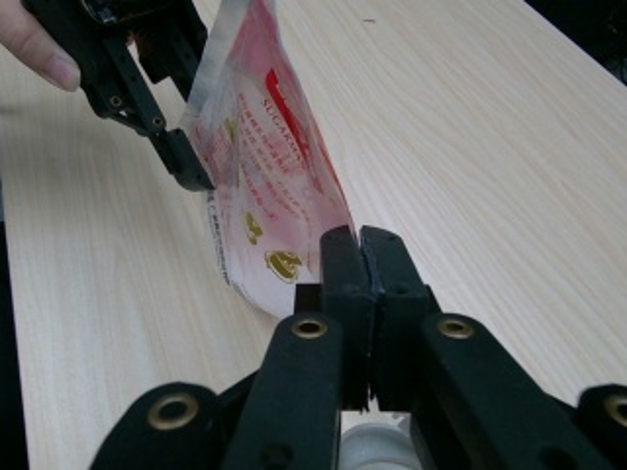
In this image, the depth of the surface at (18,281) is roughly 11.1 inches.
The depth of the surface at (349,300) is 3.1 inches.
The surface at (594,118) lies at a distance from the surface at (18,281) of about 20.2 inches.
The distance between the lens and the surface at (108,22) is 7.9 inches.
The surface at (81,22) lies at roughly 8.0 inches from the camera.
